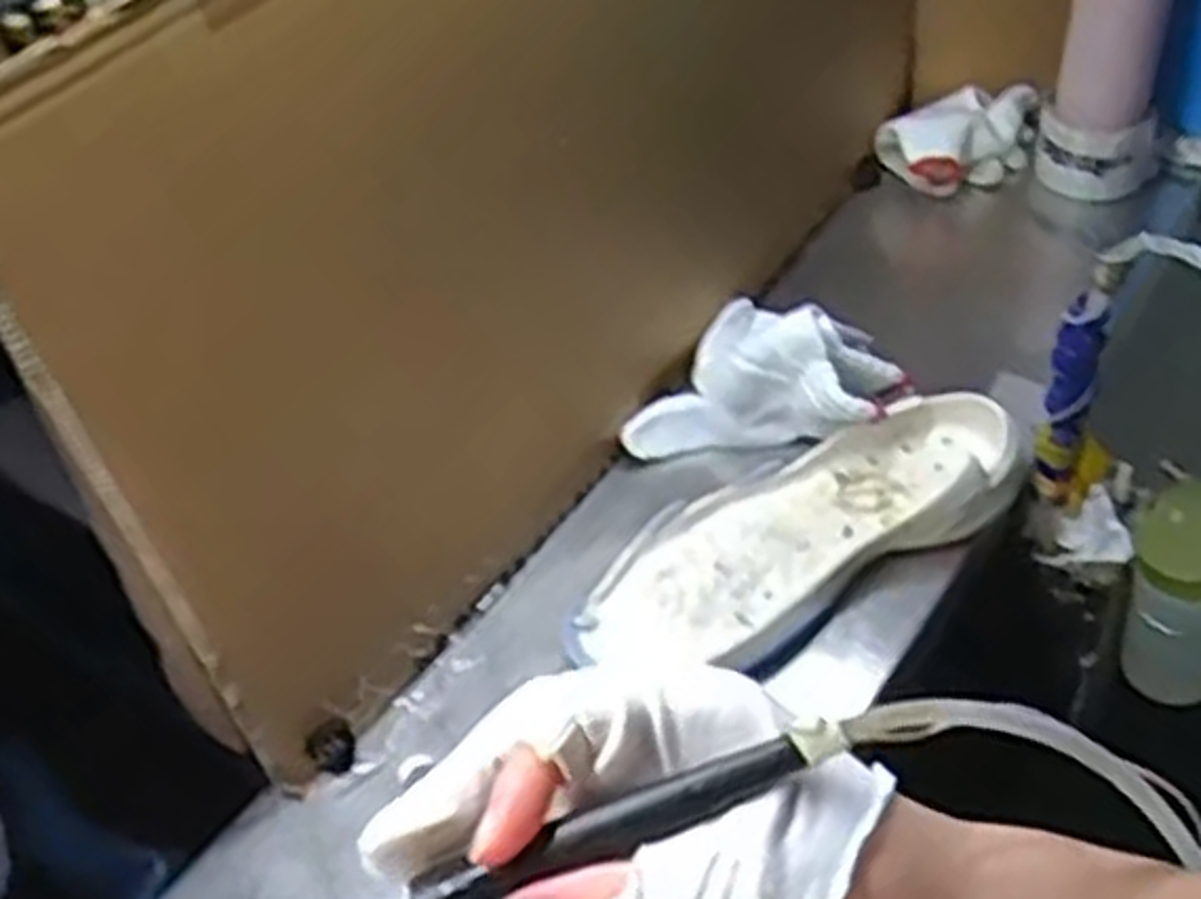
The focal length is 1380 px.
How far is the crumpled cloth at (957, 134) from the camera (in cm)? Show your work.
Endpoints: (874, 153), (1037, 120)
True size: about 12.3 cm
Size in the image = sqrt((1037 - 874)^2 + (153 - 120)^2) = 166 px
Depth = focal length * true size / size in the image = 1380 * 12.3 / 166 = 102.3 cm
